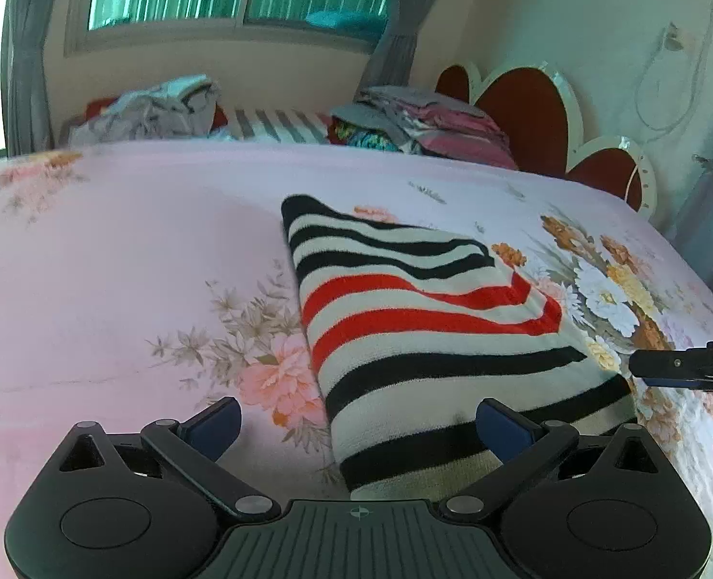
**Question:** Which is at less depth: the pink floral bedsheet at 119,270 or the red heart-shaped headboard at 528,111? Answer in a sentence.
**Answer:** The pink floral bedsheet is closest.

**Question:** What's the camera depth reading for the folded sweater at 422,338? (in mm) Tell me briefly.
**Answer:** Around 212 millimetres.

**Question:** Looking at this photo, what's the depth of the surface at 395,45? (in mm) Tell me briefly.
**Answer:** 1625 millimetres from the camera.

